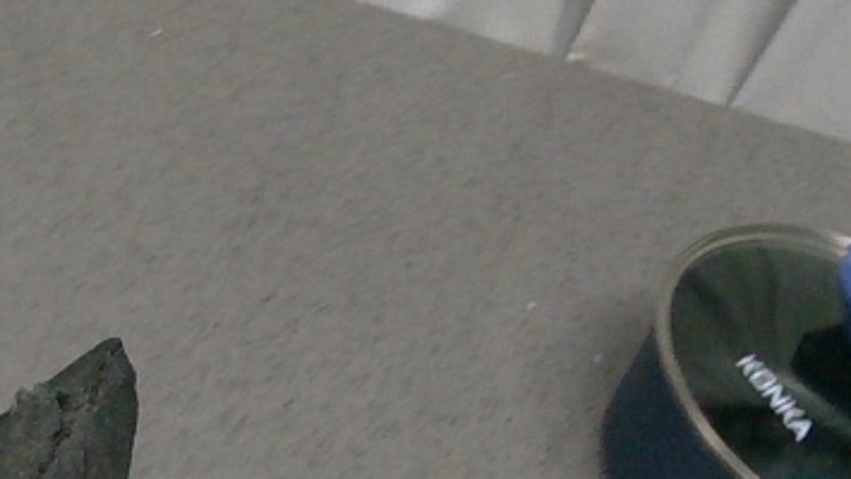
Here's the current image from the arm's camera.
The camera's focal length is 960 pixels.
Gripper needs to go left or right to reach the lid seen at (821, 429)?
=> right
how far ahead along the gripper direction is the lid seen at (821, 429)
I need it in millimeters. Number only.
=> 180
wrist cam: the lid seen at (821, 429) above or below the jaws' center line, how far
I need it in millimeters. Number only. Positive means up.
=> -177
